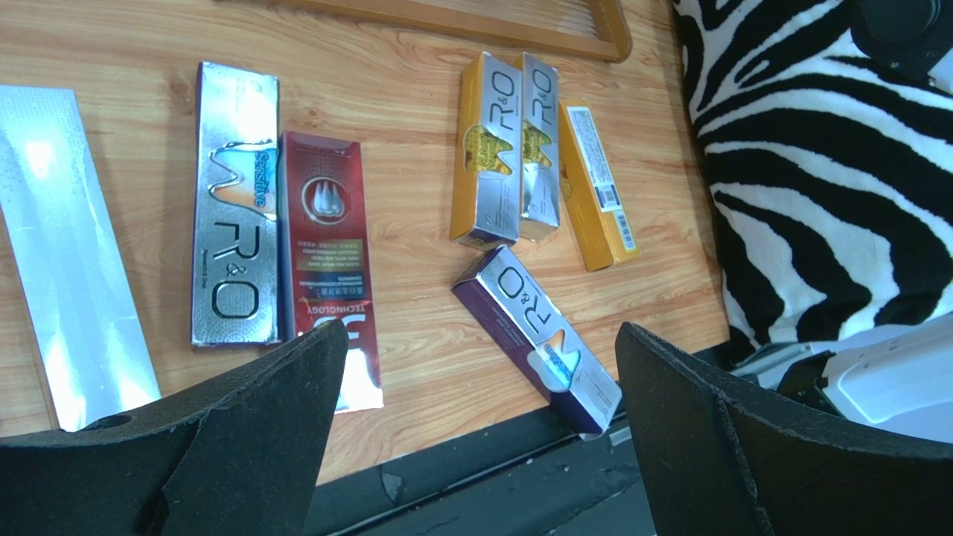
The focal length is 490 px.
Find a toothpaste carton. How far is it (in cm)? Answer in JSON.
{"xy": [497, 291], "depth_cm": 40.1}
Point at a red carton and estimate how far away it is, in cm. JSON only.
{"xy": [325, 261], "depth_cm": 32.9}
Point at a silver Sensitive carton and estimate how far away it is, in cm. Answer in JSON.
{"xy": [236, 203], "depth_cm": 30.3}
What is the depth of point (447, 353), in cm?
40.7
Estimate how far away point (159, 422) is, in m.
0.07
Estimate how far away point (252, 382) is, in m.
0.09
